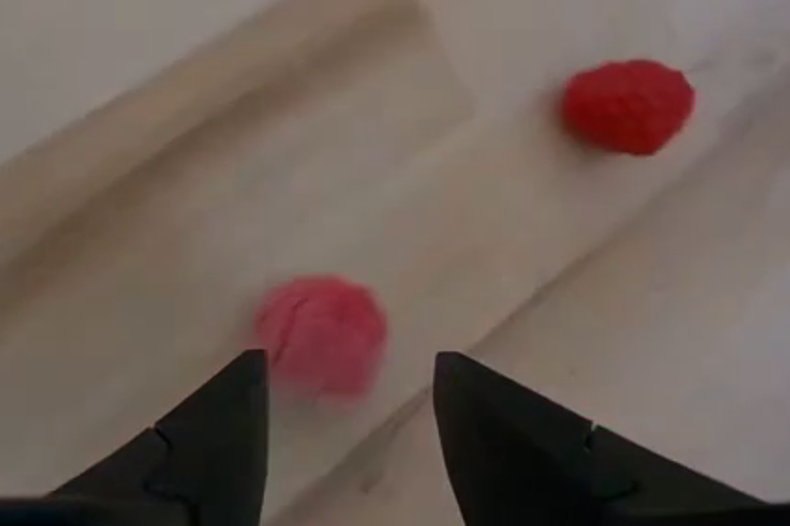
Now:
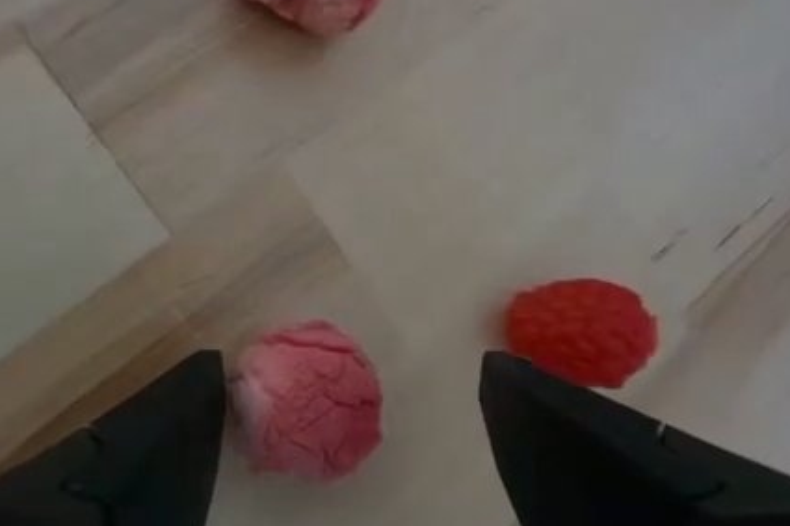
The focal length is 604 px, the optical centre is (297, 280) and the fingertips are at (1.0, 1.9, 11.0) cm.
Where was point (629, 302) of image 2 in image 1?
[673, 75]
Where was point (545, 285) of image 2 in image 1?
[601, 65]
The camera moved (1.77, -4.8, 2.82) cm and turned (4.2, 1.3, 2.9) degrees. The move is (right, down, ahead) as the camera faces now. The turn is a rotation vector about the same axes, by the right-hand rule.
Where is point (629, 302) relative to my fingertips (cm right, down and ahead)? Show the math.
In image 1: (673, 75)
Lens distortion: small
Without the rotation = (673, 75) rotated by (-4.2, -1.3, -2.9) degrees = (637, 108)
Parallax in y = 108 - 302 = -194 px
Pixels from centre = 108 - 280 = -172 px
Depth = (focal length * move down - pixels from centre * move ahead) / parallax = (604 * (-4.8) - (-172) * 2.82) / (-194) = (-2899.2 - (-485.04)) / (-194) = -2414.16 / (-194) = 12.4 cm
Right of the camera = (x - centre x) * depth / focal length = (629 - 297) * 12.4 / 604 = 6.8 cm
Down from the camera = (y - centre y) * depth / focal length = (302 - 280) * 12.4 / 604 = 0.5 cm
From the fingertips = (right, down, depth) - fingertips = (6.8, 0.5, 12.4) - (1.0, 1.9, 11.0) = (5.8, -1.4, 1.4) cm
Is that point where the fingertips would close? no
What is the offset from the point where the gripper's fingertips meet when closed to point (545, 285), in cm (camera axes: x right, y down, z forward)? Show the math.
In image 1: (601, 65)
Lens distortion: small
Without the rotation = (601, 65) rotated by (-4.2, -1.3, -2.9) degrees = (567, 102)
Parallax in y = 102 - 285 = -183 px
Pixels from centre = 102 - 280 = -178 px
Depth = (focal length * move down - pixels from centre * move ahead) / parallax = (604 * (-4.8) - (-178) * 2.82) / (-183) = (-2899.2 - (-501.96)) / (-183) = -2397.24 / (-183) = 13.1 cm
Right of the camera = (x - centre x) * depth / focal length = (545 - 297) * 13.1 / 604 = 5.4 cm
Down from the camera = (y - centre y) * depth / focal length = (285 - 280) * 13.1 / 604 = 0.1 cm
From the fingertips = (right, down, depth) - fingertips = (5.4, 0.1, 13.1) - (1.0, 1.9, 11.0) = (4.4, -1.8, 2.1) cm
Is that point where the fingertips would close? no
